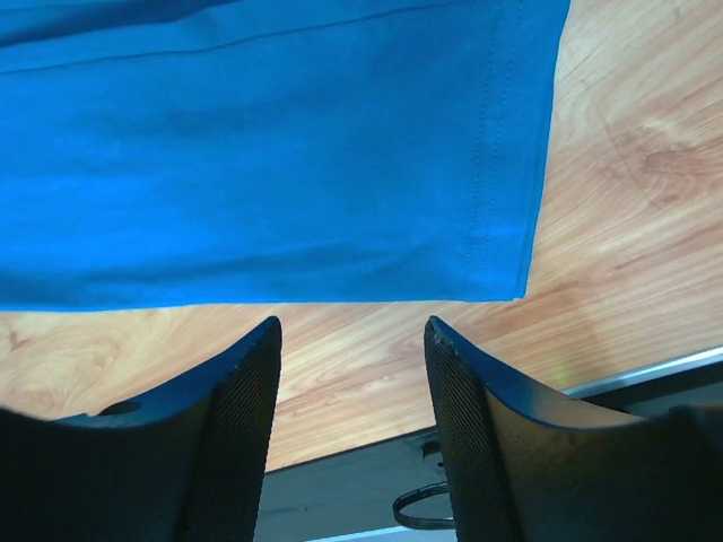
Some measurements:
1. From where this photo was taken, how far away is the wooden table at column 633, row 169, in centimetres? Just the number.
16.0
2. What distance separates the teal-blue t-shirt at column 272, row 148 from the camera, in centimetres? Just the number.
16.9
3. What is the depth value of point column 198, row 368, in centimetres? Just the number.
9.9
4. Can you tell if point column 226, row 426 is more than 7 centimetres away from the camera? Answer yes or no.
yes
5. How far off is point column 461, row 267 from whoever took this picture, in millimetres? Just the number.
194
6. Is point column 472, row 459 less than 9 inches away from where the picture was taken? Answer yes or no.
yes
